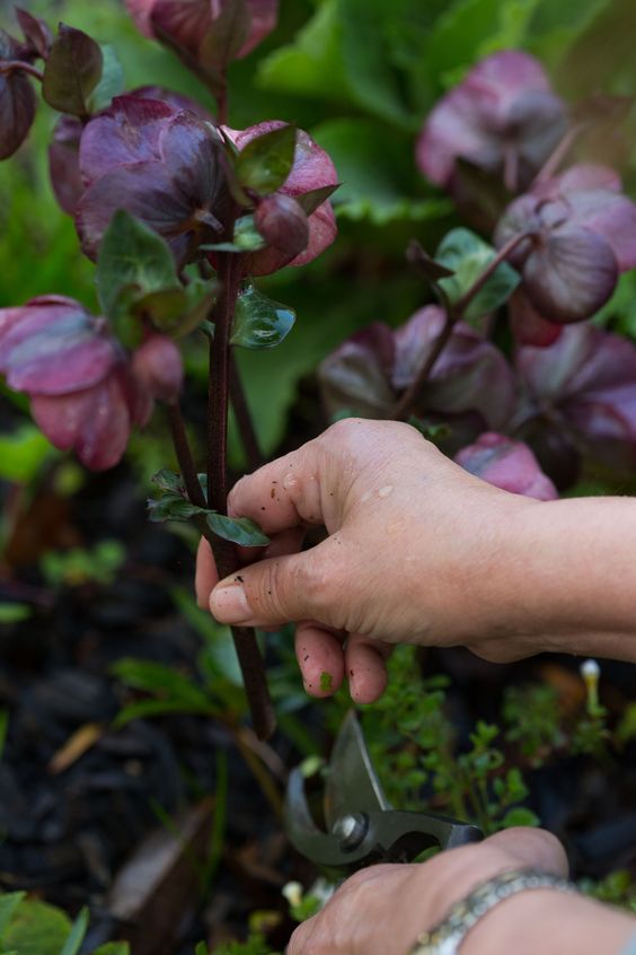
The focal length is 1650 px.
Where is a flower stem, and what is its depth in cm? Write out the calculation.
Pixel: (221, 487)
Edge pixels: (221, 253), (258, 737)
Size in the image = √((258 − 221)² + (737 − 253)²) = 485 px
Actual size ≈ 18.0 cm
Distance = focal length × actual size ÷ size in the image = 1650 × 18.0 ÷ 485 = 61.2 cm
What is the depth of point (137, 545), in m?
1.083
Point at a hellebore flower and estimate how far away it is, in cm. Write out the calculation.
Pixel: (400, 361)
Edge pixels: (321, 364), (513, 386)
Size in the image = √((513 − 321)² + (386 − 364)²) = 193 px
Actual size ≈ 8.9 cm
Distance = focal length × actual size ÷ size in the image = 1650 × 8.9 ÷ 193 = 76.1 cm
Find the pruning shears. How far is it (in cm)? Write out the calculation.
Pixel: (362, 814)
Edge pixels: (288, 787), (477, 841)
Size in the image = √((477 − 288)² + (841 − 787)²) = 197 px
Actual size ≈ 8.0 cm
Distance = focal length × actual size ÷ size in the image = 1650 × 8.0 ÷ 197 = 67.0 cm
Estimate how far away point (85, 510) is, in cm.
112.0
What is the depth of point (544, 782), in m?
0.900
